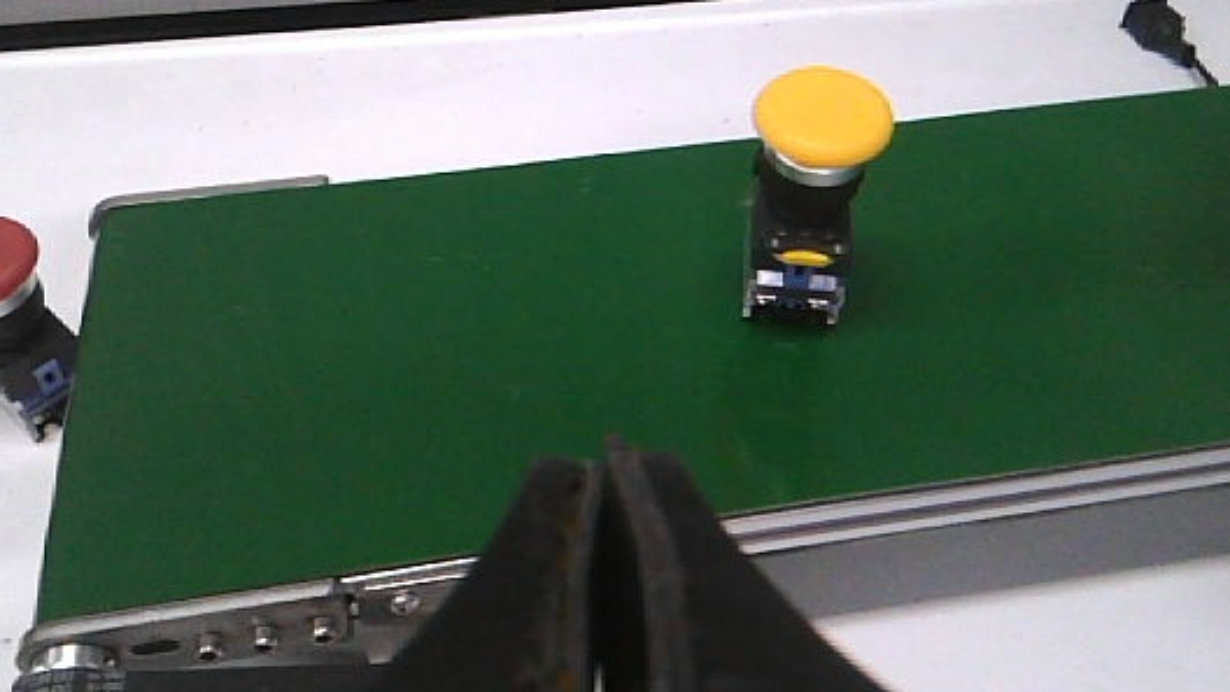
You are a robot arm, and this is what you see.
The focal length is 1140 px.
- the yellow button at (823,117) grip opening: 4 cm
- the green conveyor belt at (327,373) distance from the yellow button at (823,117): 16 cm
